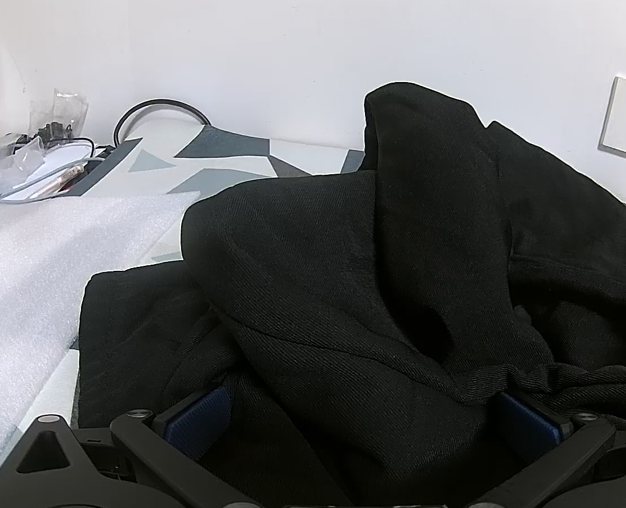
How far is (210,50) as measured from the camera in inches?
18.04

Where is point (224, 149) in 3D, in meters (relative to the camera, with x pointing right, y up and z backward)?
(-0.102, 0.120, -0.458)

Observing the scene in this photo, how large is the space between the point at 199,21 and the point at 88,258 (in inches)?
13.29

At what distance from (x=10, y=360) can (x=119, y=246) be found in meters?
0.117

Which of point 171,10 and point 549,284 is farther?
point 171,10

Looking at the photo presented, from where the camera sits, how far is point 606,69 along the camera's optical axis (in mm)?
361

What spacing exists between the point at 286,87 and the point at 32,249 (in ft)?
1.075

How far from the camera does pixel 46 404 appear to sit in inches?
6.09

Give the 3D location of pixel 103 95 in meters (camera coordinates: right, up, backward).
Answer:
(-0.303, 0.229, -0.509)

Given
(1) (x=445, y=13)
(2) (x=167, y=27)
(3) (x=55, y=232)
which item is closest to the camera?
(3) (x=55, y=232)

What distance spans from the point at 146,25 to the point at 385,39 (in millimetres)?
304

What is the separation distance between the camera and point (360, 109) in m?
0.460

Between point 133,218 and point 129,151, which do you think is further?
point 129,151

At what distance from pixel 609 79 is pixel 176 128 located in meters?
0.533

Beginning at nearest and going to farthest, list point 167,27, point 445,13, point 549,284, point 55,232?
point 549,284 → point 55,232 → point 445,13 → point 167,27

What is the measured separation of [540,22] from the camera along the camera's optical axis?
360mm

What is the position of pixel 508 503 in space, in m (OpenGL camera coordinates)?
(0.033, -0.043, -0.056)

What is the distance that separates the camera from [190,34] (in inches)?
17.73

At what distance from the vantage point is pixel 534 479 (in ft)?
0.201

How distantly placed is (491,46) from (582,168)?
18.7 centimetres

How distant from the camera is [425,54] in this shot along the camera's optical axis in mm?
413

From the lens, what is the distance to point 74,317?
0.209 meters

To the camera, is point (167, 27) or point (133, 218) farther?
point (167, 27)
